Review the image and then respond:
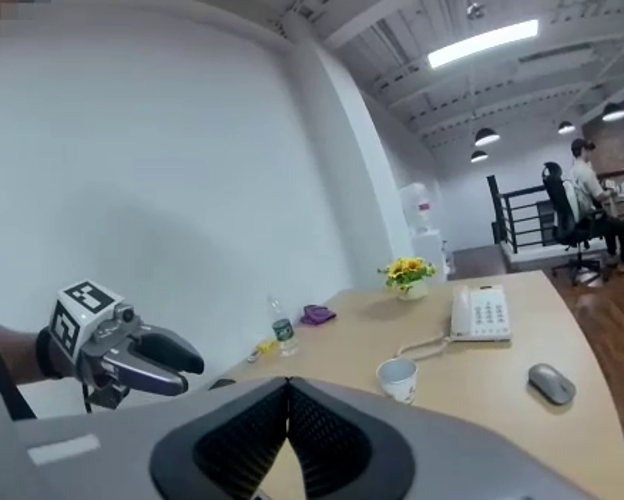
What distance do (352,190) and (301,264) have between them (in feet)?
2.189

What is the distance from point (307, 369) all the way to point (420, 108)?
5.167 metres

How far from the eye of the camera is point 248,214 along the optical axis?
35.52 inches

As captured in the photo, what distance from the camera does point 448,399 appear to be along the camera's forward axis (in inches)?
12.88

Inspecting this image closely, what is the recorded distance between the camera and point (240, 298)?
0.787m

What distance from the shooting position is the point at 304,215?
1.183 metres

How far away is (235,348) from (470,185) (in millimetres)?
6162

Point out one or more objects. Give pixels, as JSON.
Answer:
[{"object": "cup", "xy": [399, 378]}]

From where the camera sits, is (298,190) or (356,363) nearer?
(356,363)

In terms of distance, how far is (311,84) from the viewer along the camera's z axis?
1.408 meters

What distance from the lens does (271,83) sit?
123.3 centimetres

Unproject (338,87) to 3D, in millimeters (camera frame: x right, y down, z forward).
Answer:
(204, -1156, 1374)

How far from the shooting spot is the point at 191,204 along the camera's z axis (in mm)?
716

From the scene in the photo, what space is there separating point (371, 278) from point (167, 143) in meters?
1.368

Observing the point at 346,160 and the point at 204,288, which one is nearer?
the point at 204,288

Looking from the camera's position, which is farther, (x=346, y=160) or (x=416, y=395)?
(x=346, y=160)

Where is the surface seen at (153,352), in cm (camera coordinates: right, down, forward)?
(-21.5, 13.6, 22.6)

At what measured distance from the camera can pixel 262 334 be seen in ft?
2.727
